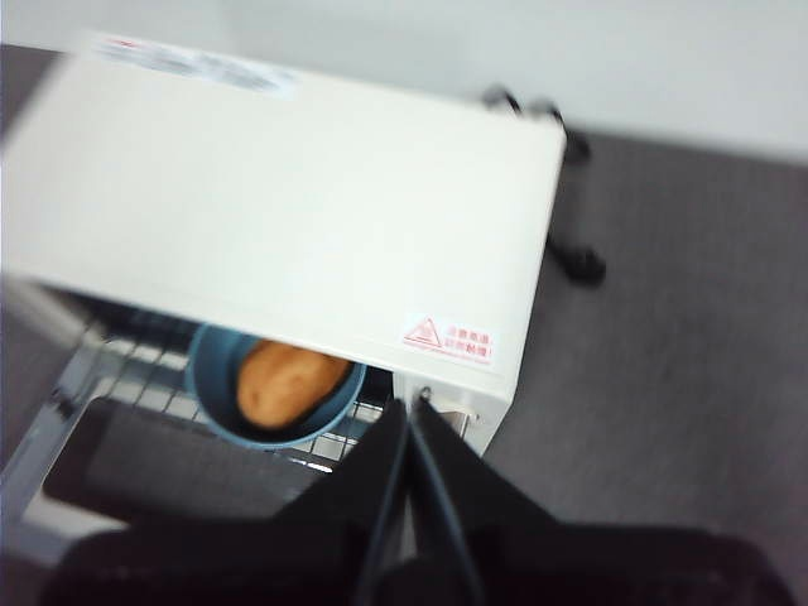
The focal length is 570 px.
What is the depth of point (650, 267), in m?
0.585
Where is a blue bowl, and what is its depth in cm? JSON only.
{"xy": [208, 379], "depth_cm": 38.9}
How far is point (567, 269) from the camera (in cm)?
57.7
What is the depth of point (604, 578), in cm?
5.3
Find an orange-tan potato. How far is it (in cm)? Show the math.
Location: (288, 384)
Edges: (238, 377), (323, 399)
Apparent span = √((323 − 238)² + (399 − 377)²) = 88 px
Physical span ≈ 6.1 cm
Distance from the camera = focal length × physical span ÷ apparent span = 570 × 6.1 ÷ 88 = 39.5 cm
